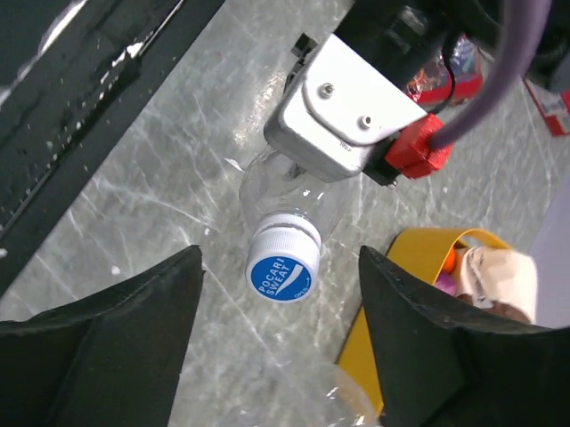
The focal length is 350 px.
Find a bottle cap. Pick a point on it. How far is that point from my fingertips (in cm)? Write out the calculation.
Where the fingertips would meet: pixel (279, 254), depth ≈ 14.9 cm
Bottle cap: pixel (281, 269), depth ≈ 13.9 cm
Ahead = object depth - fingertip depth = 13.9 - 14.9 = -1.0 cm
Right of the fingertips ≈ 0.1 cm
Down from the fingertips ≈ 0.4 cm
Total distance = √(ahead² + right² + down²) = √((-1.0)² + 0.1² + 0.4²) = 1.1 cm
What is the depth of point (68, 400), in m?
0.066
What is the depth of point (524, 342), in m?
0.043
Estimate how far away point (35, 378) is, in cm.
5.7
